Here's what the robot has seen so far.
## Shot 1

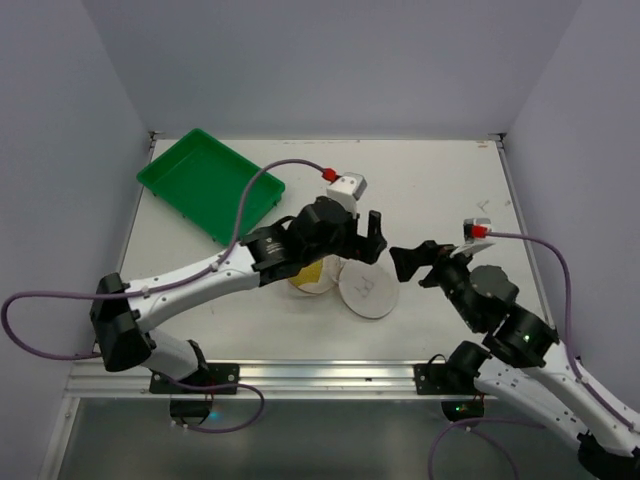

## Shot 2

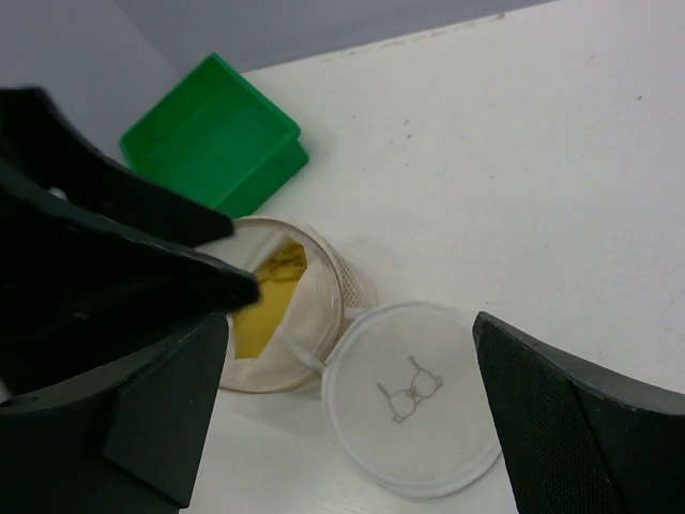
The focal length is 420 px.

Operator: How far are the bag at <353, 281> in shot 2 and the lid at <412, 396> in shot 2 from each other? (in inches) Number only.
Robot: 4.8
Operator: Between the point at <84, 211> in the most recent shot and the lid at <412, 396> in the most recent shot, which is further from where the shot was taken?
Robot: lid at <412, 396> in the most recent shot
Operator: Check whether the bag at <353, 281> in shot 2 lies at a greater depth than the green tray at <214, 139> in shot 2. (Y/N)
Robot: N
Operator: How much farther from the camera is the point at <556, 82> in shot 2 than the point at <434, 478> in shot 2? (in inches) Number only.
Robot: 5.2
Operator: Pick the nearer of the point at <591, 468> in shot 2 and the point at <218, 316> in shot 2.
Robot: point at <591, 468> in shot 2
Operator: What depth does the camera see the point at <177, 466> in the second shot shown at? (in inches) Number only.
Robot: 4.3
